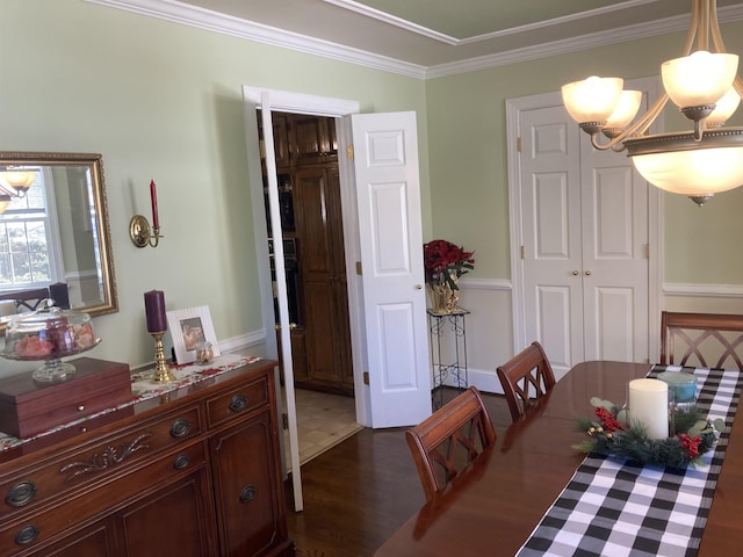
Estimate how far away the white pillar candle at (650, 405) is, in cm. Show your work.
Opposite edges: (648, 378), (648, 438)
Real size ≈ 16.2 cm
Size in pixels = 438 − 378 = 60 px
Focal length ≈ 610 px
Distance = focal length × real size ÷ size in pixels = 610 × 16.2 ÷ 60 = 164.7 cm
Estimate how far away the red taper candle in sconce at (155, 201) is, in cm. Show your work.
Opposite edges: (152, 179), (156, 229)
Real size ≈ 20.8 cm
Size in pixels = √((156 − 152)² + (229 − 179)²) = 50 px
Distance = focal length × real size ÷ size in pixels = 610 × 20.8 ÷ 50 = 253.8 cm
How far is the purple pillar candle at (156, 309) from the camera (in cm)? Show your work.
Opposite edges: (153, 290), (158, 333)
Real size ≈ 16.9 cm
Size in pixels = √((158 − 153)² + (333 − 290)²) = 43 px
Distance = focal length × real size ÷ size in pixels = 610 × 16.9 ÷ 43 = 239.7 cm
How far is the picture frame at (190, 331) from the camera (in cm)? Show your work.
Opposite edges: (180, 309), (194, 362)
Real size ≈ 23.5 cm
Size in pixels = √((194 − 180)² + (362 − 309)²) = 55 px
Distance = focal length × real size ÷ size in pixels = 610 × 23.5 ÷ 55 = 260.6 cm
